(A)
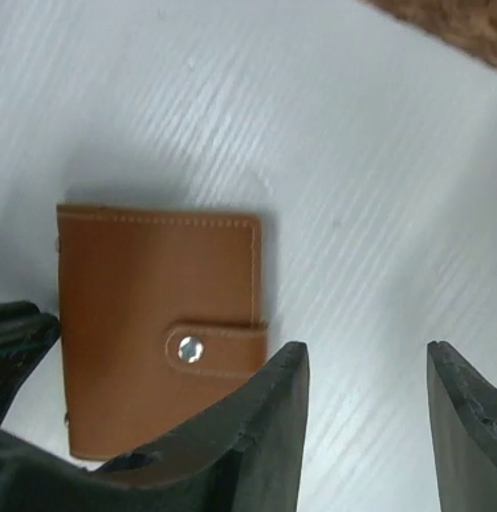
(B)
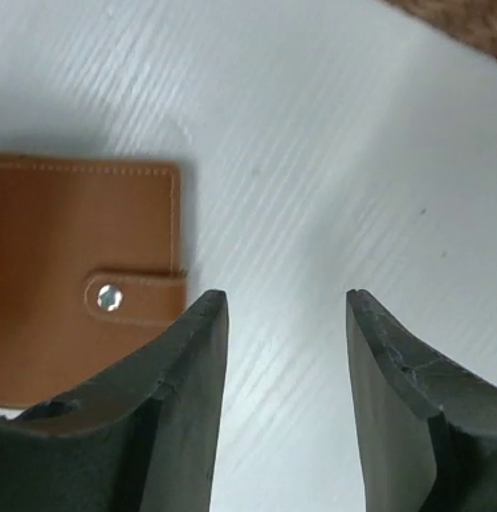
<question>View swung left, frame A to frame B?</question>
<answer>no</answer>
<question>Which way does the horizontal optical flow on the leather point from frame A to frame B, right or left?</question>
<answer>left</answer>
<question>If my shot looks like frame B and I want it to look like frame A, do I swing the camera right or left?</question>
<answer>left</answer>
